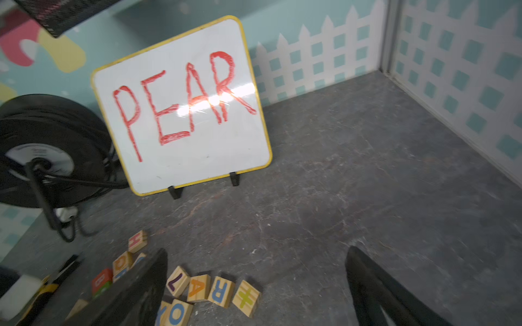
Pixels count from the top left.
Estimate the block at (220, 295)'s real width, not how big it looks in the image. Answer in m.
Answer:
About 0.033 meters.
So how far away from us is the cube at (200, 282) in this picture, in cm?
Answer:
28.5 centimeters.
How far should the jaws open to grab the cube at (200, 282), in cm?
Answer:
Around 3.4 centimeters across.
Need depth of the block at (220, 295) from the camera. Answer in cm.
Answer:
The block at (220, 295) sits about 26.3 centimeters away.
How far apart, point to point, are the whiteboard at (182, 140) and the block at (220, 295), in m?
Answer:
They're about 0.284 meters apart.
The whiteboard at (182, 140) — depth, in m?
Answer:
Close to 0.402 meters.
